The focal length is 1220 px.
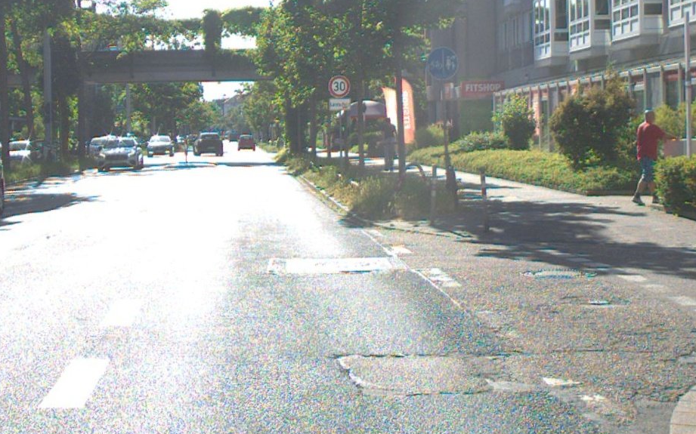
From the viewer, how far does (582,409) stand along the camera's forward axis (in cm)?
690

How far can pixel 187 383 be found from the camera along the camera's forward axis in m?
7.23

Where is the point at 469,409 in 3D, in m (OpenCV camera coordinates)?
(0.67, 1.01, 6.87)

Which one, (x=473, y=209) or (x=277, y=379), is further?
(x=473, y=209)

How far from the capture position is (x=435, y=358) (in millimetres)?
8332

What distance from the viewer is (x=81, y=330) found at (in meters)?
9.24

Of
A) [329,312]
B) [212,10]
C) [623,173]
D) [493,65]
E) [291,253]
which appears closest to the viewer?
[329,312]

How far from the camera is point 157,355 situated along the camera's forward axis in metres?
8.15

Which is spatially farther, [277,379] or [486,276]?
[486,276]

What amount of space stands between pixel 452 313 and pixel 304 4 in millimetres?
21093

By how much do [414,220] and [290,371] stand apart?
1360 centimetres

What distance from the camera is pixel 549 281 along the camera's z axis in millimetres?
11834

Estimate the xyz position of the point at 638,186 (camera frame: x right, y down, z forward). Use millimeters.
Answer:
(5258, -536, 22505)

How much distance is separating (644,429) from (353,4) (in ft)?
74.7

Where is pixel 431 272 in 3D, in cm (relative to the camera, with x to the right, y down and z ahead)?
(86, 54, 1275)

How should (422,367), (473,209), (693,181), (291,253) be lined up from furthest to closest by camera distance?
(473,209) > (693,181) > (291,253) > (422,367)

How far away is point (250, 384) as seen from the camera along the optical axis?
732 centimetres

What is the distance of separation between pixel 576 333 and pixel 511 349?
0.72 metres

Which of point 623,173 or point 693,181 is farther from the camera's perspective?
point 623,173

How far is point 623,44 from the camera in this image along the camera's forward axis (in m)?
39.5

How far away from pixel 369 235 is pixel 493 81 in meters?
39.5

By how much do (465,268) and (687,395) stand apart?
5.84 m

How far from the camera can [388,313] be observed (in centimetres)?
1024
